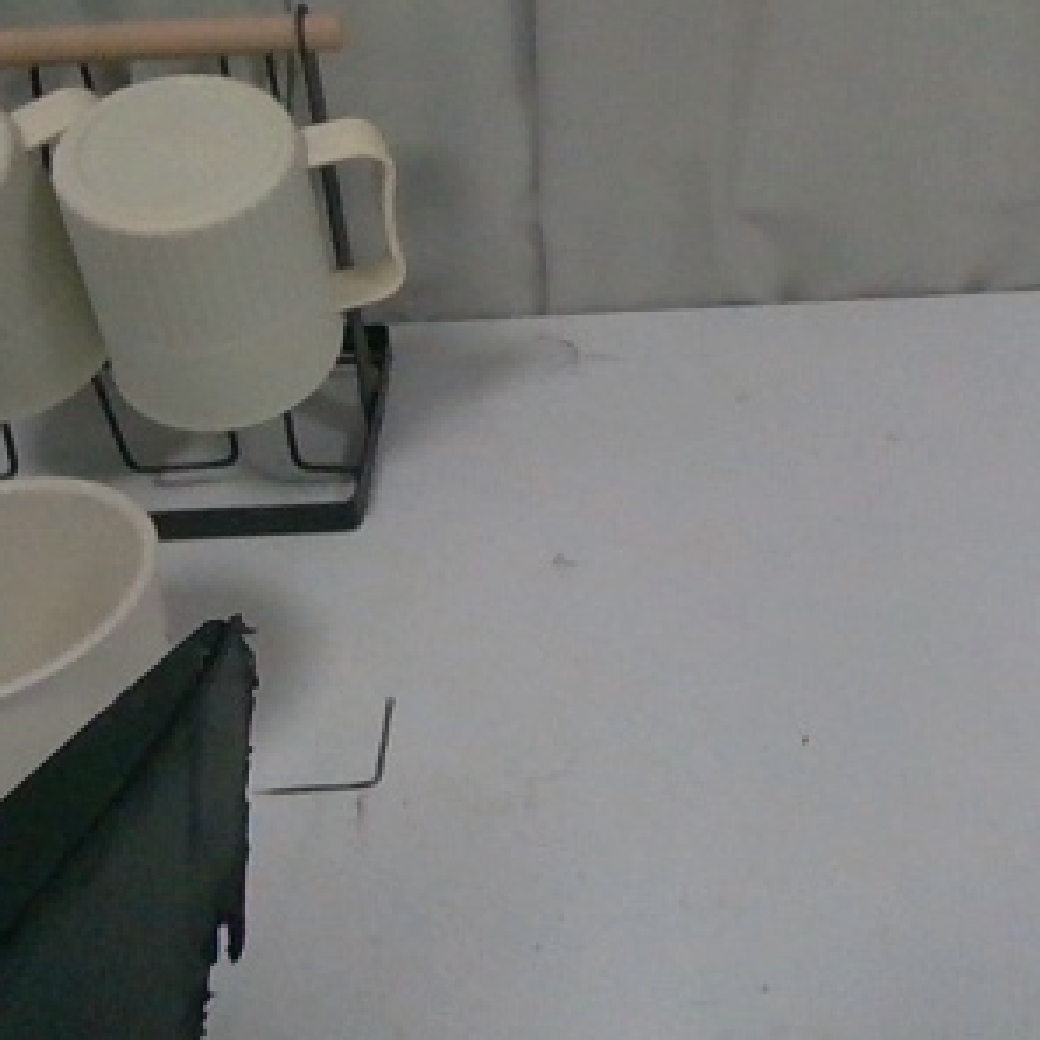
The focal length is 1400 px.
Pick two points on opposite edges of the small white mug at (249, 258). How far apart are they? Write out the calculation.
Actual size ≈ 11.7 cm
Endpoints: (189, 74), (296, 403)
Size in the image = √((296 − 189)² + (403 − 74)²) = 346 px
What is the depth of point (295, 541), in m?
0.525
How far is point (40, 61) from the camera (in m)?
0.490
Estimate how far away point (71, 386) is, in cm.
49.0
